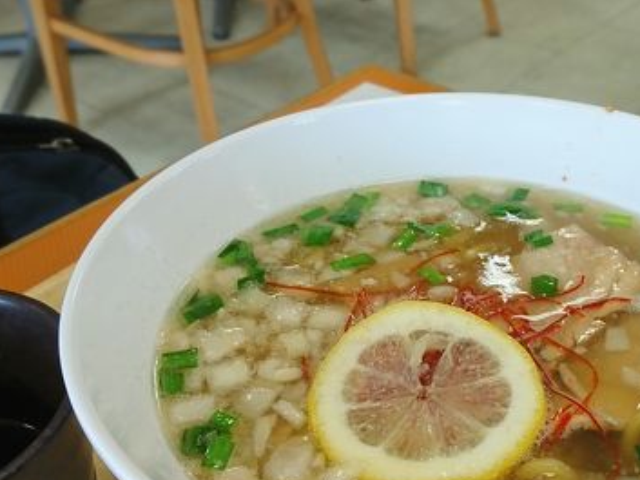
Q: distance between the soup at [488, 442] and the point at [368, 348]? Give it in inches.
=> Approximately 1.6 inches.
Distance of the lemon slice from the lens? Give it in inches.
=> 12.7 inches or so.
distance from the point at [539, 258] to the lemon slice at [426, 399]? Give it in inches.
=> Straight line: 3.1 inches.
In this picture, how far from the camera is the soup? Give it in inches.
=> I'd estimate 12.3 inches.
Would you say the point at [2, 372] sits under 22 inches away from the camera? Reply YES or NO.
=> YES
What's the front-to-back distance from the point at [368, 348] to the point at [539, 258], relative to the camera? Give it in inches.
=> 2.0 inches, approximately.
